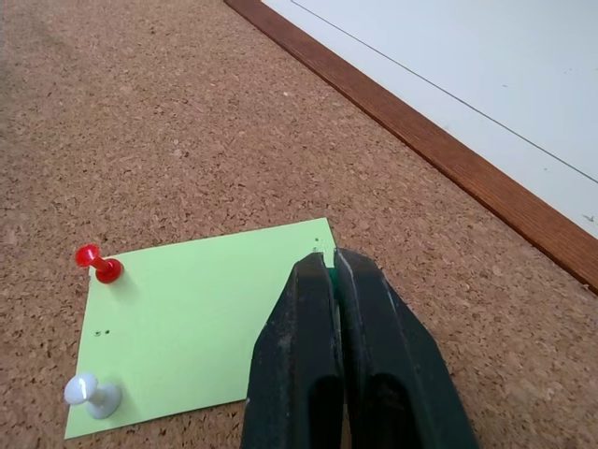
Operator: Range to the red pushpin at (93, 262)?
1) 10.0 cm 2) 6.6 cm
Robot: 1)
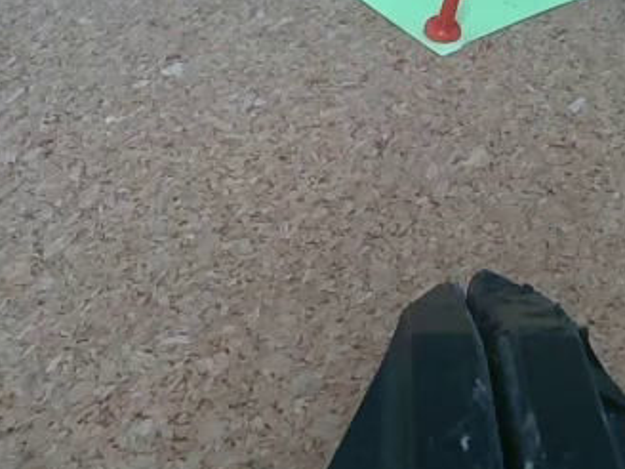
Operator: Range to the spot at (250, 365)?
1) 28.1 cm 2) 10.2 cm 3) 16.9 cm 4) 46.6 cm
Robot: 2)
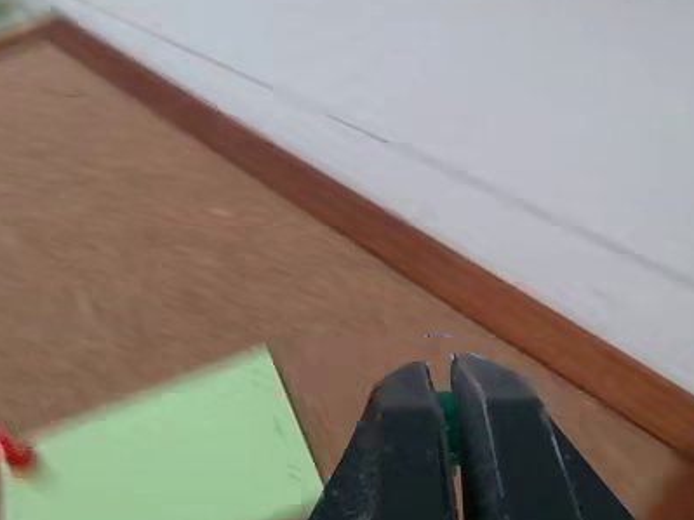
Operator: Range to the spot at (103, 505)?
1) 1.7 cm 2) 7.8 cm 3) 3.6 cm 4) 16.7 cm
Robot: 4)
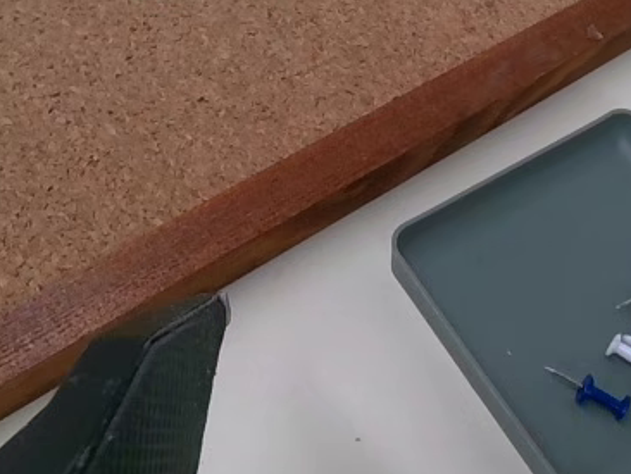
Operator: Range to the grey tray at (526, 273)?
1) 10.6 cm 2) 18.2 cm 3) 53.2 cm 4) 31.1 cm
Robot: 2)
